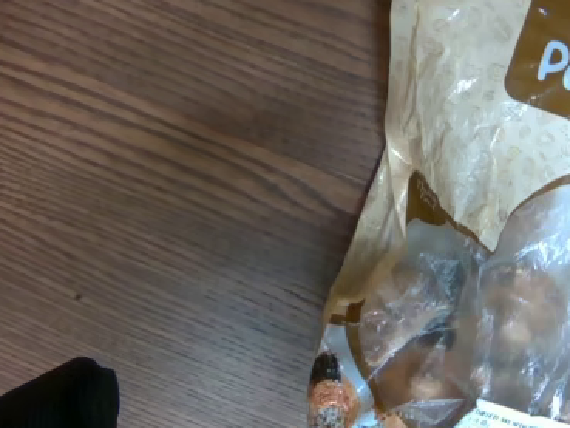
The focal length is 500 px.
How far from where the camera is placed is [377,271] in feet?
0.634

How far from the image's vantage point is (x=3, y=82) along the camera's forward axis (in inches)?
8.86

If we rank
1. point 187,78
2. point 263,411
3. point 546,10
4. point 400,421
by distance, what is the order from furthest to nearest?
point 263,411 → point 187,78 → point 400,421 → point 546,10

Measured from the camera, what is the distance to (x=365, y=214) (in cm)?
20.3

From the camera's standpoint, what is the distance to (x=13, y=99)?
22.6 cm

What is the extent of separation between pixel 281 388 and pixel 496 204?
0.443 feet

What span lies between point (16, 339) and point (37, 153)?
92 millimetres

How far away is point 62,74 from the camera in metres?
0.220

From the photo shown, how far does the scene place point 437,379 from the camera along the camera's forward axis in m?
0.181

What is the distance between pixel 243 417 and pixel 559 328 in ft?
0.496

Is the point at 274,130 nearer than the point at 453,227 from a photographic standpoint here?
No

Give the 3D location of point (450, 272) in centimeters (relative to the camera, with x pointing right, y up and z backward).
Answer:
(6.1, -2.2, -17.8)

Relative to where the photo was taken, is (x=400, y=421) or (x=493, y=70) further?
(x=400, y=421)

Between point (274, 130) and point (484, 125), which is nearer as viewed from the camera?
point (484, 125)

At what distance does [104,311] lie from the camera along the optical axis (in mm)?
244

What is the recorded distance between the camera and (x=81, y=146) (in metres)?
0.226

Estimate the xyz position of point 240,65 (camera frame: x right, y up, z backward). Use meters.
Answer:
(-0.017, 0.060, -0.205)

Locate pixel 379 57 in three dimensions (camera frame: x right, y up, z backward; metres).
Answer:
(0.037, 0.062, -0.194)

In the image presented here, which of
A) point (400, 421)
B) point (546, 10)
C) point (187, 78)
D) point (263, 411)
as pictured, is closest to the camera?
point (546, 10)

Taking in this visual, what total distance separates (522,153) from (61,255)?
7.91 inches

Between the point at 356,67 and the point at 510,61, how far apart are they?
2.52 inches

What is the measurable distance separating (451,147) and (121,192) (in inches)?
5.62

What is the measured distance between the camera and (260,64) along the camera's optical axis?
20.4 cm
